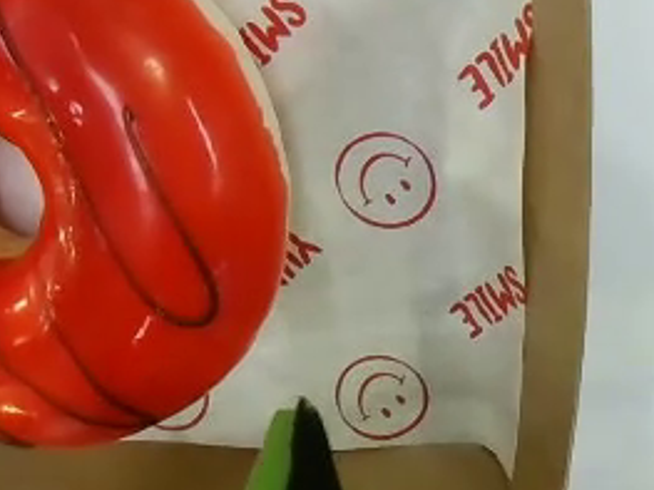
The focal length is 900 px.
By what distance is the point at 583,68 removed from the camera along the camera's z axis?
122mm

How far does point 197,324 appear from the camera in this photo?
139mm

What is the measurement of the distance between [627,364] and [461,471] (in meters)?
0.038

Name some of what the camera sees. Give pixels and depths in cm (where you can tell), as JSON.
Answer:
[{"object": "paper liner", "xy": [431, 50], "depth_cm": 14.1}, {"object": "red donut", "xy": [28, 172]}]

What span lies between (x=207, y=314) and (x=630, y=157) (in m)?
0.074

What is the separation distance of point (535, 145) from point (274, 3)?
0.048 metres

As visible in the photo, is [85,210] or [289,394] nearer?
[85,210]

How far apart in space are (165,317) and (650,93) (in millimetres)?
86

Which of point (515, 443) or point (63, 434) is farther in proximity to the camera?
point (515, 443)

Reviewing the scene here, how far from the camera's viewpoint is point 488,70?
0.141 metres

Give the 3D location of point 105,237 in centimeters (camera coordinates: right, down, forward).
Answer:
(-3.3, -0.1, 13.2)

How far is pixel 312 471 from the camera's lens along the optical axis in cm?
13.8

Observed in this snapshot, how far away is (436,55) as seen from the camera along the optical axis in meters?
0.141

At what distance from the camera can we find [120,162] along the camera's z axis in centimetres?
12.8

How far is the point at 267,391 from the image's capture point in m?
0.173

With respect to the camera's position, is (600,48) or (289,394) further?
(289,394)

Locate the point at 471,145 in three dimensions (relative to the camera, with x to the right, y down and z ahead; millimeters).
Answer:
(24, -16, 146)

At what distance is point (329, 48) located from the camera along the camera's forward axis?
0.143 metres
